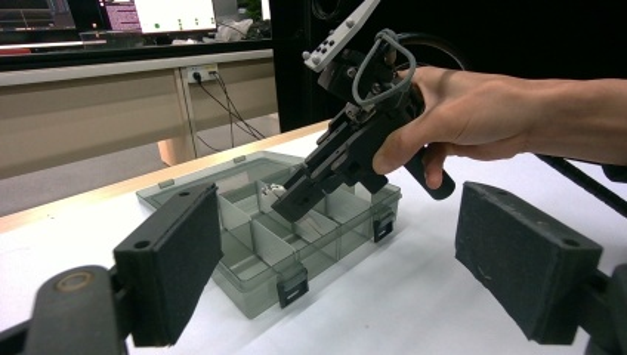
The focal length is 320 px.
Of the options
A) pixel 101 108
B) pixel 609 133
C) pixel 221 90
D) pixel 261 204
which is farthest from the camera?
pixel 221 90

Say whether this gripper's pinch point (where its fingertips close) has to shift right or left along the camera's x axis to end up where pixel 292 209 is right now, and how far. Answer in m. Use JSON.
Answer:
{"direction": "left", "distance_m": 0.027}

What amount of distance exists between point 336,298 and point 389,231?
0.101m

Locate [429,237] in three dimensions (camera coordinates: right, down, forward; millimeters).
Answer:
(119, 61, 329)

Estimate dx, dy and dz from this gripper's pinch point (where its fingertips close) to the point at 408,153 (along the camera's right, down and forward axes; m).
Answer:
(0.053, -0.024, 0.097)

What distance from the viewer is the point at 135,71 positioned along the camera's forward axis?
1.081 metres

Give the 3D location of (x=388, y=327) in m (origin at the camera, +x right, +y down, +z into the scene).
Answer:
(0.054, 0.110, 0.234)

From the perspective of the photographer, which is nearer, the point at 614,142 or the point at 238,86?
the point at 614,142

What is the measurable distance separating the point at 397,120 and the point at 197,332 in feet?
0.682

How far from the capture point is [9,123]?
1019 millimetres

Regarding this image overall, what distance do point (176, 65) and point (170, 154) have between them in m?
0.362

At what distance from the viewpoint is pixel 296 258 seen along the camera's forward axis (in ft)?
0.806

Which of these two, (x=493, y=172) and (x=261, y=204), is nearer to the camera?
(x=261, y=204)

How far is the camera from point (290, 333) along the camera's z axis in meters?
0.231

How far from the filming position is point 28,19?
1967 millimetres

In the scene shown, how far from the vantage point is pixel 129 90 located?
1091 millimetres

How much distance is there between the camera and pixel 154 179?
1.671 feet

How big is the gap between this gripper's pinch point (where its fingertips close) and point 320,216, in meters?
0.184

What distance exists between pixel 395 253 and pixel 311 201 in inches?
4.39

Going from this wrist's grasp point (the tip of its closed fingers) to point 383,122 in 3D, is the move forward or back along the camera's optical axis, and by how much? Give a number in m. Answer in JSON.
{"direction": "forward", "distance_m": 0.103}

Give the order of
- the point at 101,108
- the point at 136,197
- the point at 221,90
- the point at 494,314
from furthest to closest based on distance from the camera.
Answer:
the point at 221,90 → the point at 101,108 → the point at 136,197 → the point at 494,314

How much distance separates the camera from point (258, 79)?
1298 millimetres

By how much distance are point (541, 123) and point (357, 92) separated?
0.383 feet

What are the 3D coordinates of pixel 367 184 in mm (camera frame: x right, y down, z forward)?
(41, 5, 247)

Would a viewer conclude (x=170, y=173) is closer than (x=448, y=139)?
No

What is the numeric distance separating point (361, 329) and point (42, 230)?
0.363 meters

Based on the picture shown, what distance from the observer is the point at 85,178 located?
1915 millimetres
